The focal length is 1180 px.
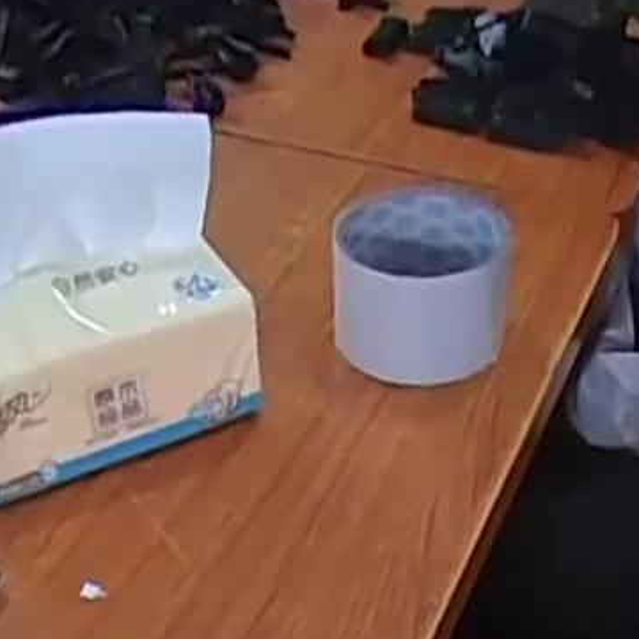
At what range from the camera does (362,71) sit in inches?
33.43

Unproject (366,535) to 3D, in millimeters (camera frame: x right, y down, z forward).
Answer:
(20, 90, 490)

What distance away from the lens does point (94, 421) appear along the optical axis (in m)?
0.503

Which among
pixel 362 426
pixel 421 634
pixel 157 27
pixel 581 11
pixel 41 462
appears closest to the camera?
pixel 421 634

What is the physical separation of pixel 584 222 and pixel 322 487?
276 mm

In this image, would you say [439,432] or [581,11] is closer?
[439,432]

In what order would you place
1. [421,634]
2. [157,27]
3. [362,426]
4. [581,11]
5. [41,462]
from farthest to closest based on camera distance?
[157,27] > [581,11] > [362,426] > [41,462] > [421,634]

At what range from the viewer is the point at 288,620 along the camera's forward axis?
45.6cm

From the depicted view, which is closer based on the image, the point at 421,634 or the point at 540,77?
the point at 421,634

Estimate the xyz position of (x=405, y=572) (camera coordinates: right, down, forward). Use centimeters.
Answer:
(3.5, 10.2, 47.2)

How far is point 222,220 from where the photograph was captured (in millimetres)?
674

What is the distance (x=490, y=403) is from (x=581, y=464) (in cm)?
20.0

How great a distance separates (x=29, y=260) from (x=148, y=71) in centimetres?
35.5

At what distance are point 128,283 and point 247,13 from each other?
417mm

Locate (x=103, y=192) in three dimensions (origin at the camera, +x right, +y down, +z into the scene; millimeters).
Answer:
(-90, -52, 508)

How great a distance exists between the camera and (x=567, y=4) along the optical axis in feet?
2.560

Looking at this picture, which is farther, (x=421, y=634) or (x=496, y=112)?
(x=496, y=112)

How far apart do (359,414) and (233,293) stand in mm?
93

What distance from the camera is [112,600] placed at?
462mm

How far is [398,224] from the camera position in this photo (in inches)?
24.04

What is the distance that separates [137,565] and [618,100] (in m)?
0.495

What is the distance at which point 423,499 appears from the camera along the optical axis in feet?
1.665

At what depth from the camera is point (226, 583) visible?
18.67 inches
